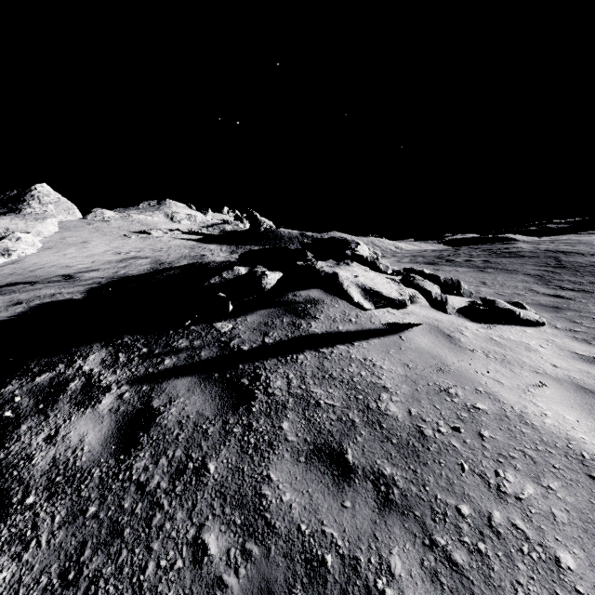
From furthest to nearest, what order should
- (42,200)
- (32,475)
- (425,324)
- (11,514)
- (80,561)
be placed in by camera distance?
(42,200) > (425,324) > (32,475) > (11,514) > (80,561)

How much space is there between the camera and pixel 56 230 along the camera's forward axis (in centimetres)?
3338

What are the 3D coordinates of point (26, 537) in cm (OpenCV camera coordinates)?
(-191, 169, 209)

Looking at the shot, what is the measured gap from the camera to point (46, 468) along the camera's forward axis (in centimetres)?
257

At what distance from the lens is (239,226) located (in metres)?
53.3

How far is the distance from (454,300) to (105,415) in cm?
647

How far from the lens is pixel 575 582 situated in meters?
1.71

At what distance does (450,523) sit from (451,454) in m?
0.58

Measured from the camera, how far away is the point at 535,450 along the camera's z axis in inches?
97.5

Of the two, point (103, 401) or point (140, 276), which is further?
point (140, 276)

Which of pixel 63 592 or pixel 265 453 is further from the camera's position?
pixel 265 453

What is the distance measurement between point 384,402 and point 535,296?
268 inches

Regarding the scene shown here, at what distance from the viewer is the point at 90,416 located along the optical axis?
3119 millimetres

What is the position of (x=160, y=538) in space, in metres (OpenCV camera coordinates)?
(-0.95, 1.67, 2.06)

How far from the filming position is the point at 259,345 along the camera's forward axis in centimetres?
425

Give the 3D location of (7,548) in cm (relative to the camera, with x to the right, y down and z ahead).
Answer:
(-198, 171, 203)

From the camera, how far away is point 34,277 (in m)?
17.2

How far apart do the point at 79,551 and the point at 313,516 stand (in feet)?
5.28

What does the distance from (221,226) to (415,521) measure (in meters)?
54.1

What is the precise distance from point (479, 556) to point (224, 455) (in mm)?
1957

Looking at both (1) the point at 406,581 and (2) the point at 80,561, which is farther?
(2) the point at 80,561

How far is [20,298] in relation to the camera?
8.48 meters

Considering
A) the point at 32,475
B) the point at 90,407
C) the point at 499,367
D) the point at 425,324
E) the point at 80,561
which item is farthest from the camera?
the point at 425,324
